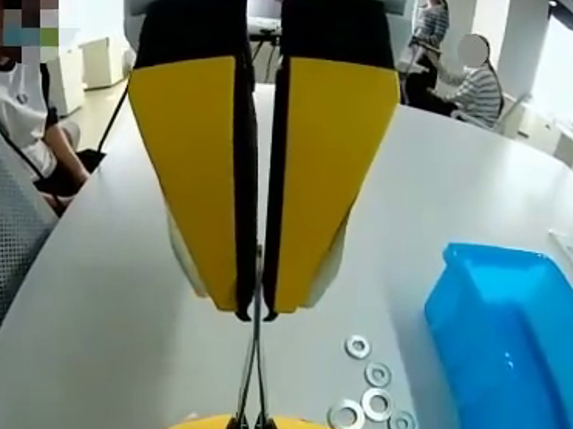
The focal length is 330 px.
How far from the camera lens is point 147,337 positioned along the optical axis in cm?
16.0

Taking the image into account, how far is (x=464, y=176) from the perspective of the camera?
41.7cm

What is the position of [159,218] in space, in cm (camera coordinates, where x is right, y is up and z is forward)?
(-10.1, -0.1, 24.9)

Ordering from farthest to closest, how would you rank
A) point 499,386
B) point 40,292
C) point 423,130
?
point 423,130
point 40,292
point 499,386

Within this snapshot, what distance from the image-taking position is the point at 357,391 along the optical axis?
0.151 metres

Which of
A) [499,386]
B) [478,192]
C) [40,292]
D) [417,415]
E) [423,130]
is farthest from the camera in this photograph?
[423,130]

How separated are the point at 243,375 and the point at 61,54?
3317 millimetres

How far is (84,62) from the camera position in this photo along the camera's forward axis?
303.1 cm

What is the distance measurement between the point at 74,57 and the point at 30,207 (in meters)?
3.396

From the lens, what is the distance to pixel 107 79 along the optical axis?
329.5 centimetres

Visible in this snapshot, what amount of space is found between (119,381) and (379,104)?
165 millimetres

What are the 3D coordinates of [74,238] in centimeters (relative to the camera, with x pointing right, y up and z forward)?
(-16.4, -1.3, 21.6)

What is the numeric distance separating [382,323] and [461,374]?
0.061 meters

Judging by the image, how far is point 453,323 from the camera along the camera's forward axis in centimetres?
16.5

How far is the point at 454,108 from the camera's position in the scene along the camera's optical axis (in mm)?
2012

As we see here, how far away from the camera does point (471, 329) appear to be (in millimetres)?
147

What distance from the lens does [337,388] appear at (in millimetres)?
151

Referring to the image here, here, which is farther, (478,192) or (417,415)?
(478,192)

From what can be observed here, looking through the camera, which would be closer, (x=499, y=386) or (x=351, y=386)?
(x=499, y=386)

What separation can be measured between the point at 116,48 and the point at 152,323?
4.312m

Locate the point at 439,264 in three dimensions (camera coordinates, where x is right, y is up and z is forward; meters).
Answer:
(0.128, -0.037, 0.248)

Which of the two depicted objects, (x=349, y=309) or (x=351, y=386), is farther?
(x=349, y=309)

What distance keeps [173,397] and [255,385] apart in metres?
0.042
